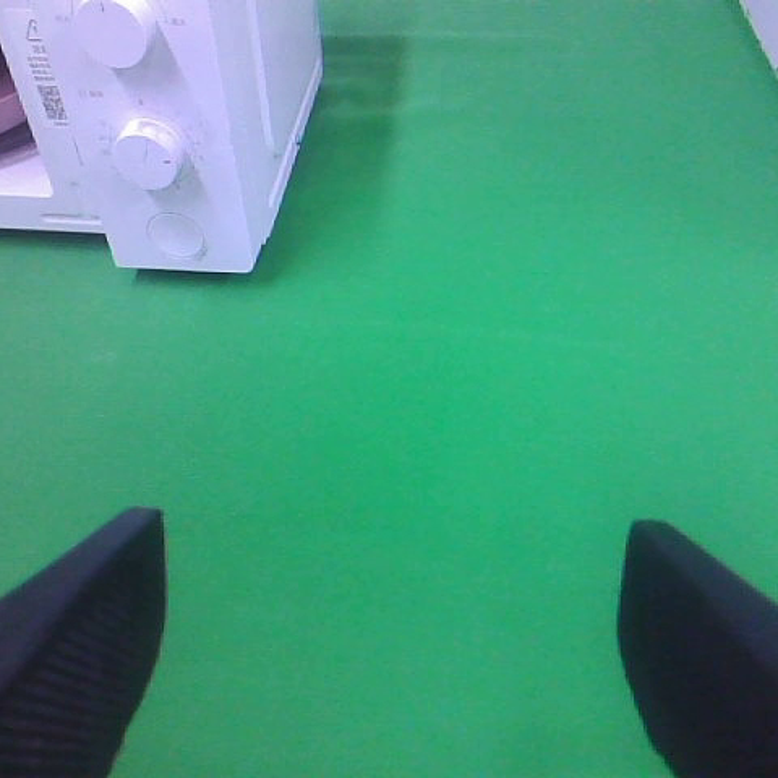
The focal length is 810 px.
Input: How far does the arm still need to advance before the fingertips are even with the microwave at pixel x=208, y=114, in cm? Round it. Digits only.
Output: 37
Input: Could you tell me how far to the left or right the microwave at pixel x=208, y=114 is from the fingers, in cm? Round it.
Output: left: 10
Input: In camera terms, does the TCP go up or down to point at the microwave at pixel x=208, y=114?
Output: up
